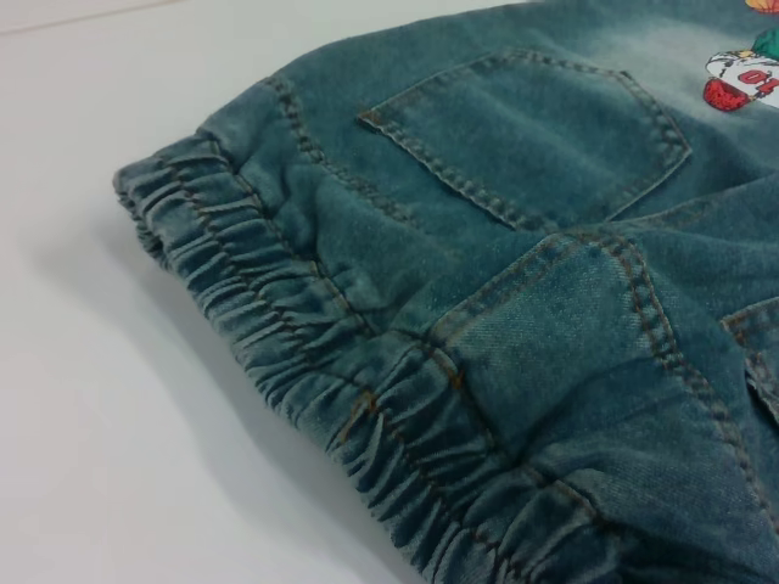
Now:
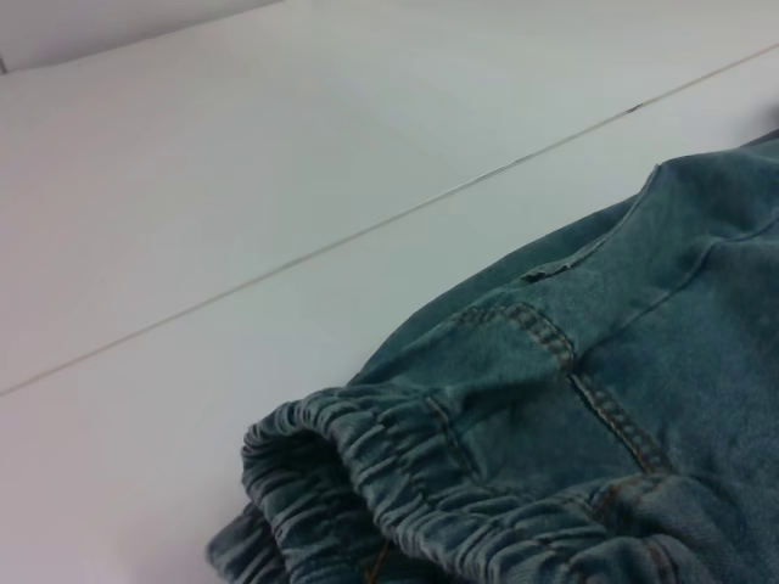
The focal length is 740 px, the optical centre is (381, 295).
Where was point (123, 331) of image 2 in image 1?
[30, 18]
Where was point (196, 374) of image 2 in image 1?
[102, 65]
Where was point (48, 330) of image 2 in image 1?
out of view
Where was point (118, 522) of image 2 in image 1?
[18, 166]
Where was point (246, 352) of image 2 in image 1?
[153, 56]
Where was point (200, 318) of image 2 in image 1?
[109, 20]
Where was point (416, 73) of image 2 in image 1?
out of view
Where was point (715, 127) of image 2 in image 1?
out of view
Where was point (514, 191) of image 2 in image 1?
out of view
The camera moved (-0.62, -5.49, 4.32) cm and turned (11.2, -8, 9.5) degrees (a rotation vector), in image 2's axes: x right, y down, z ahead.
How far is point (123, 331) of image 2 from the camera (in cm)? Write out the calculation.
Match in image 1: (30, 18)
Lens distortion: small
Without the rotation = (30, 18) rotated by (-11.2, 8, -9.5) degrees = (136, 230)
Shift in y = 230 - 331 = -101 px
Pixels from centre = 230 - 295 = -65 px
Depth = (focal length · move down - pixels from centre · move ahead) / shift = (740 · (-5.49) - (-65) · 4.32) / (-101) = (-4062.6 - (-280.8)) / (-101) = -3781.8 / (-101) = 37.4 cm
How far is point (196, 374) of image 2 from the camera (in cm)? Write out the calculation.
Match in image 1: (102, 65)
Lens distortion: small
Without the rotation = (102, 65) rotated by (-11.2, 8, -9.5) degrees = (202, 259)
Shift in y = 259 - 374 = -115 px
Pixels from centre = 259 - 295 = -36 px
Depth = (focal length · move down - pixels from centre · move ahead) / shift = (740 · (-5.49) - (-36) · 4.32) / (-115) = (-4062.6 - (-155.52)) / (-115) = -3907.08 / (-115) = 34.0 cm
